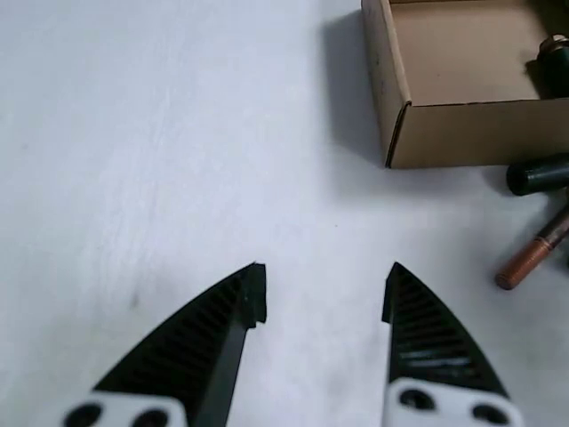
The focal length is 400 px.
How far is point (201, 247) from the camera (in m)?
0.208
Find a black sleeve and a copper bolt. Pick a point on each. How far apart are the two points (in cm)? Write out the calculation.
Black sleeve: pixel (539, 175), depth ≈ 20.3 cm
Copper bolt: pixel (533, 258), depth ≈ 18.8 cm
Gap in the image plane ≈ 4.2 cm
Depth gap = 20.3 − 18.8 = 1.5 cm
Total distance = √(gap in the image plane² + depth gap²) = √(4.2² + 1.5²) = 4.5 cm
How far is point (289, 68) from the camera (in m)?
0.274
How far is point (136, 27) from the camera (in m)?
0.307
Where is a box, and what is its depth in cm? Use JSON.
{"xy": [444, 133], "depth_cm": 19.9}
